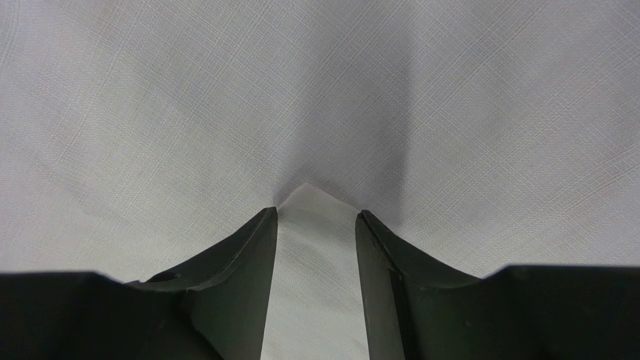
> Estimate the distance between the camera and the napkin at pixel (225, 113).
138 mm
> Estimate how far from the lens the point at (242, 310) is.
84 mm
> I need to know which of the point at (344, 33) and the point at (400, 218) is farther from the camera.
the point at (400, 218)
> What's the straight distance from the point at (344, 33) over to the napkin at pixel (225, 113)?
59 mm
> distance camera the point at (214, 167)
149 mm
